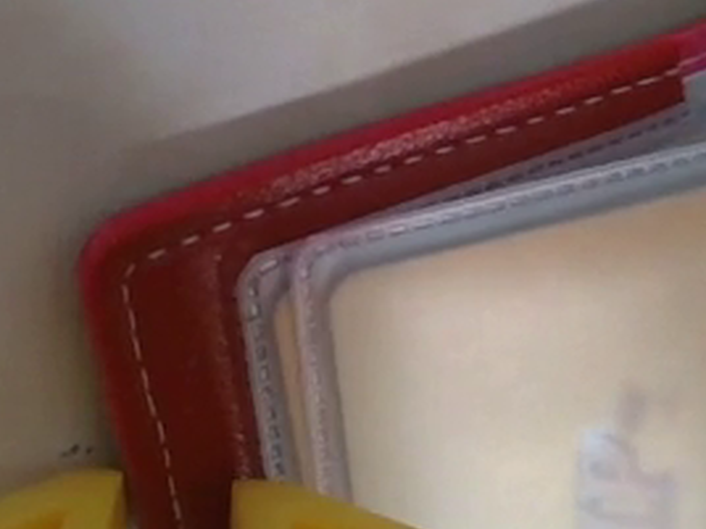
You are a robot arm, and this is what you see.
Quick one: depth of the point at [11, 296]?
A) 15 cm
B) 3 cm
C) 8 cm
D) 5 cm
C

How far is the pale card near [586, 377] located from the point at [356, 164]?
A) 2 cm
B) 7 cm
C) 3 cm
D) 13 cm
C

Based on this photo, what's the distance between the point at [206, 419] and the point at [438, 172]? No need to be exact.
3 cm

